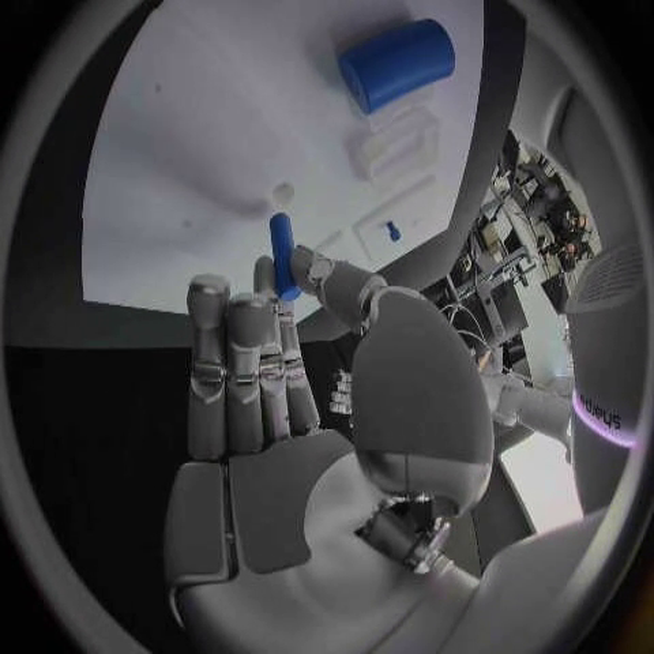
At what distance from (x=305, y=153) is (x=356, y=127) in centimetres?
4.1

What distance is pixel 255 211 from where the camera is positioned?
0.455 feet

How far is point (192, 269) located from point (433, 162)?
0.270 meters

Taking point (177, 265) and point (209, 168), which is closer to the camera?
point (209, 168)

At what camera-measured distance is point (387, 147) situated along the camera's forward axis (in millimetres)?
124

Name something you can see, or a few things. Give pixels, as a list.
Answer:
- cylinder (398, 64)
- board (190, 136)

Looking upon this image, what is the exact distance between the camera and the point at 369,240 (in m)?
0.241

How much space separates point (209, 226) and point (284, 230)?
0.068 metres

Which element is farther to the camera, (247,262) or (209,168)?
(247,262)

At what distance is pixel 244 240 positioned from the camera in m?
0.162

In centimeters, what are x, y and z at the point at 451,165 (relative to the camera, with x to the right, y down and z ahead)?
(15.3, -15.2, 15.2)

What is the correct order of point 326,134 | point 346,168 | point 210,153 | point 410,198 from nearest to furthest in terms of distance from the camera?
point 210,153
point 326,134
point 346,168
point 410,198

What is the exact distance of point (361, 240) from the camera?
235 mm

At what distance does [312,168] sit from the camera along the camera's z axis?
0.125 metres

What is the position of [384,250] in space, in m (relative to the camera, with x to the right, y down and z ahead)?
(0.104, -0.101, 0.282)

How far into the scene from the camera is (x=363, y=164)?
13.5 centimetres

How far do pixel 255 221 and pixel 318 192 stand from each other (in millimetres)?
60

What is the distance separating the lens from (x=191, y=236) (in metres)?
0.124
